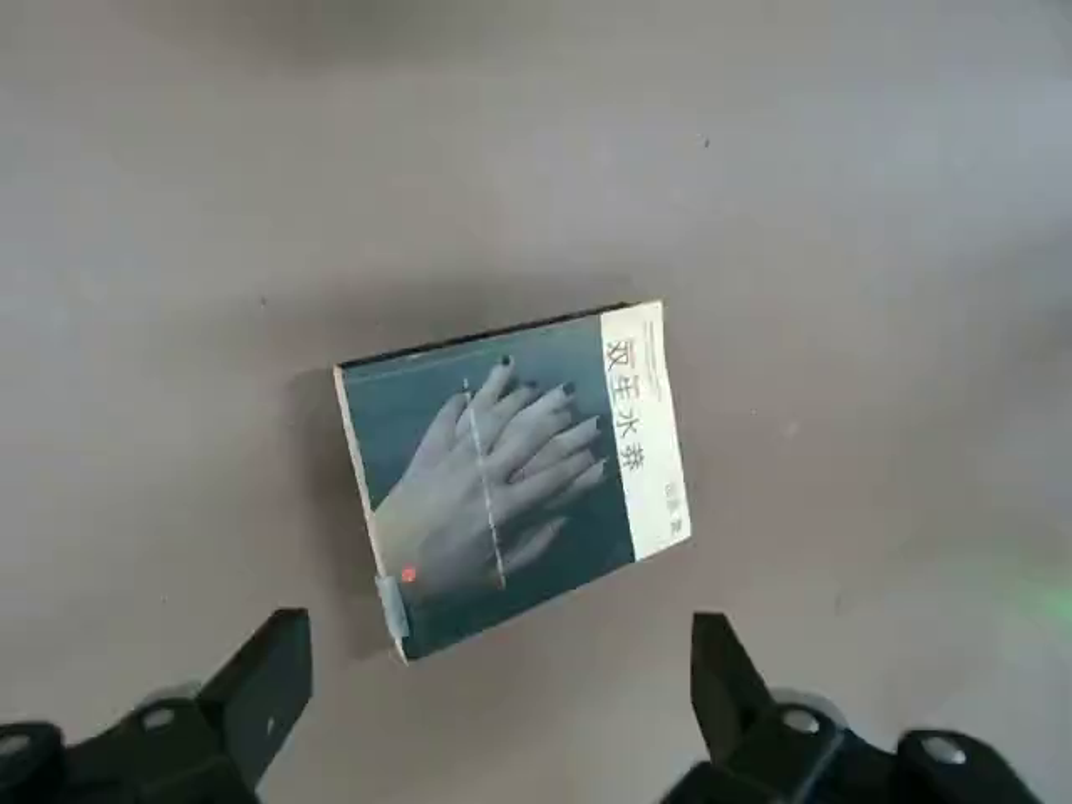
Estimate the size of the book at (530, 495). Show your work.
Physical span ~ 16.3 cm
Edges: (496, 332), (552, 597)
Apparent span = sqrt((552 - 496)**2 + (597 - 332)**2) = 271 px
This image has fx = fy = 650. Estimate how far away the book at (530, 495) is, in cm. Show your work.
Distance from the camera = focal length * physical span / apparent span = 650 * 16.3 / 271 = 39.1 cm
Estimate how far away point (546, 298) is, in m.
0.399
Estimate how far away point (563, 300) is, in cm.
40.4
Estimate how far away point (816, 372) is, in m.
0.512
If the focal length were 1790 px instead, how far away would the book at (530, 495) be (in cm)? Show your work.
Distance from the camera = focal length * physical span / apparent span = 1790 * 16.3 / 271 = 107.7 cm
